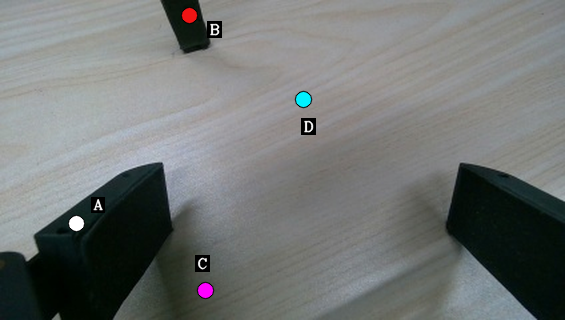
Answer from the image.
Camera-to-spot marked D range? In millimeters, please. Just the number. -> 126
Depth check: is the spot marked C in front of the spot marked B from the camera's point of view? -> Yes
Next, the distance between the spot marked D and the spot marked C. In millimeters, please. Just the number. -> 83
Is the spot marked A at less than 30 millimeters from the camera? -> No
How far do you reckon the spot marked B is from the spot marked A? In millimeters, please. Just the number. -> 95
